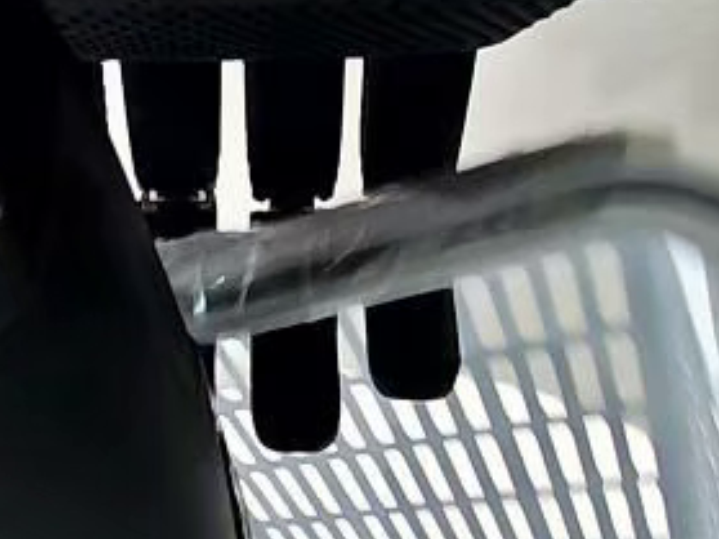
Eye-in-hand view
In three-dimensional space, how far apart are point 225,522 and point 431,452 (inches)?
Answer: Just about 10.2 inches.
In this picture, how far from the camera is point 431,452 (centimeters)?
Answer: Somewhere near 32.8 centimeters.
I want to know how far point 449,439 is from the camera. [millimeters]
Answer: 326 millimeters from the camera.
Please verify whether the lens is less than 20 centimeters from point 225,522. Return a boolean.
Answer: true
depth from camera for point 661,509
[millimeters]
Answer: I'd say 324 millimeters.
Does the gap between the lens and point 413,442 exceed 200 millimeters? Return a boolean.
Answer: true
